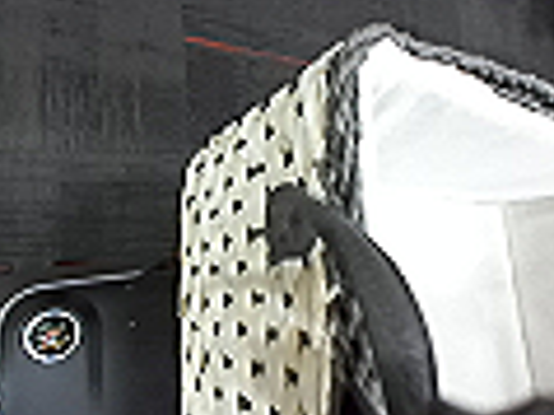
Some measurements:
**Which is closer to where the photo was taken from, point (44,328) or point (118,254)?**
point (44,328)

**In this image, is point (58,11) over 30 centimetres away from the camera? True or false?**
true

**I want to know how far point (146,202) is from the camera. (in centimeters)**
around 78.7 centimetres

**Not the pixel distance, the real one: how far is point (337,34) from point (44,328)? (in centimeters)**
around 94.3 centimetres

